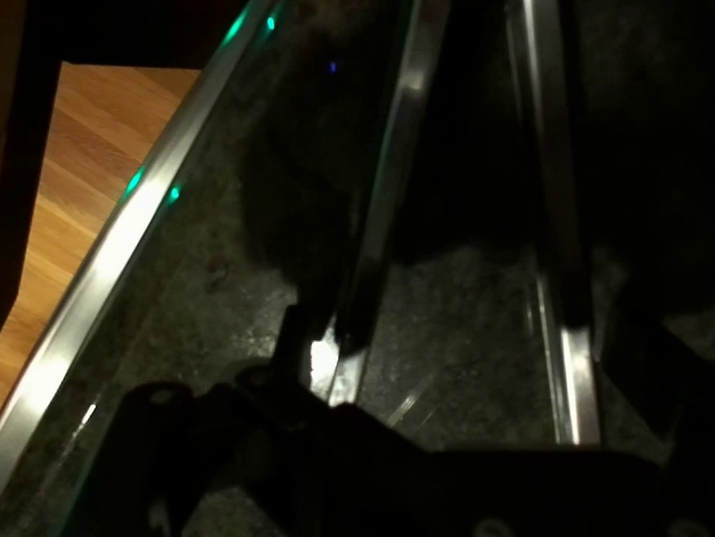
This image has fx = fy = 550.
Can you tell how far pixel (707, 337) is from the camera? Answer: 15.6 cm
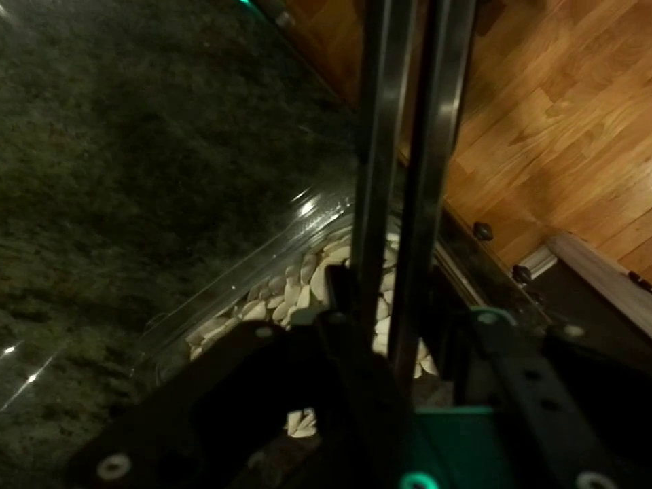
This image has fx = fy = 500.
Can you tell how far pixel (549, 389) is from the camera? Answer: 9.7 cm
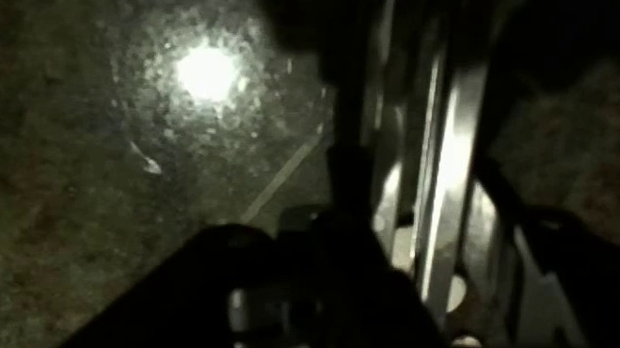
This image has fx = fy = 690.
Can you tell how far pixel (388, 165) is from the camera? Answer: 17.6 cm
